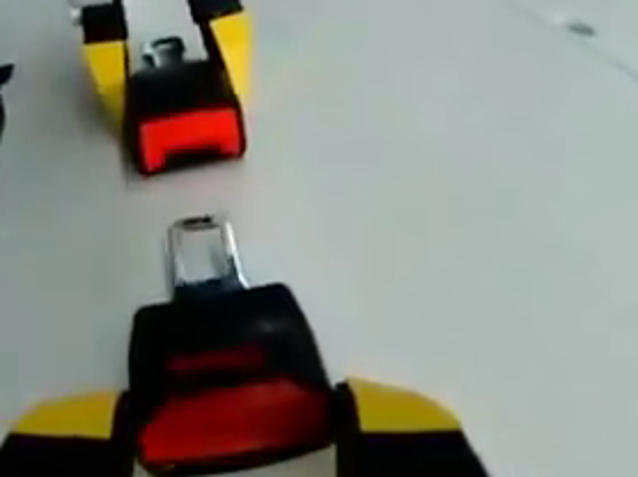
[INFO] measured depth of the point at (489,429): 13.2 centimeters
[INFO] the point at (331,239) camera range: 18.3 centimeters
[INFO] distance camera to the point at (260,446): 10.6 centimeters
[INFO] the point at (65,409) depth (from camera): 9.0 centimeters
